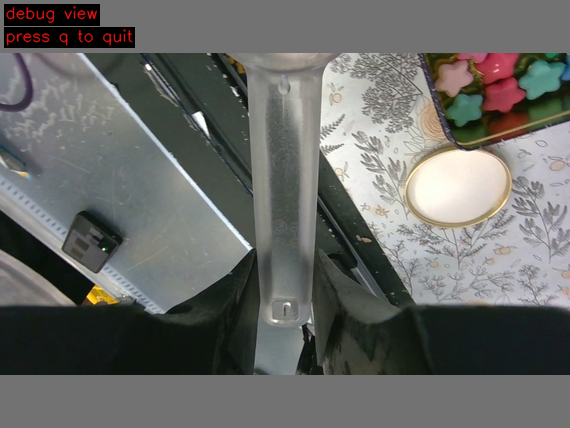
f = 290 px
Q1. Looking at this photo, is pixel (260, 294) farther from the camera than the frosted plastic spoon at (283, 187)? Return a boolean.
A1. true

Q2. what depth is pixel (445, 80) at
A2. around 203mm

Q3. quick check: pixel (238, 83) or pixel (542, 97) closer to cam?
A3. pixel (542, 97)

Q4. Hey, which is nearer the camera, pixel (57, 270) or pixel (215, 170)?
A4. pixel (215, 170)

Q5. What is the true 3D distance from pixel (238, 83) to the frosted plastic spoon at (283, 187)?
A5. around 213mm

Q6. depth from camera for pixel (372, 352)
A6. around 46mm

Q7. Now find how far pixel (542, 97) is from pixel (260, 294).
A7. around 227mm

